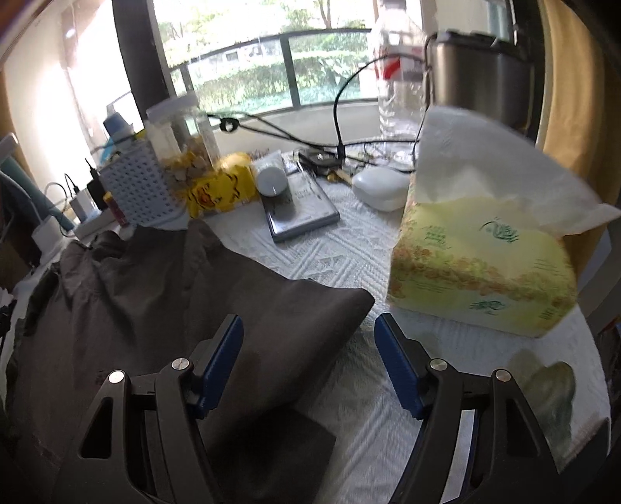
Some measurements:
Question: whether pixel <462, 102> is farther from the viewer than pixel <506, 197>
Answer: Yes

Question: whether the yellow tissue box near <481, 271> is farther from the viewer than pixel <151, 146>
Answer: No

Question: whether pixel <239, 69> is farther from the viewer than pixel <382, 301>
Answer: Yes

